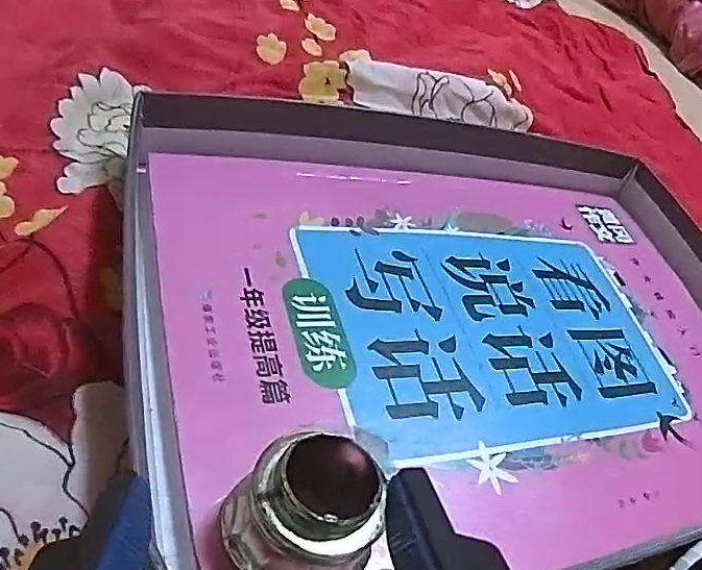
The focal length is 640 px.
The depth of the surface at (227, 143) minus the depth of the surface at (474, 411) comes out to 6.4 cm.
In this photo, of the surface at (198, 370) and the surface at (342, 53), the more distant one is the surface at (342, 53).
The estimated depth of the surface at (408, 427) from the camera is 21.3 cm.
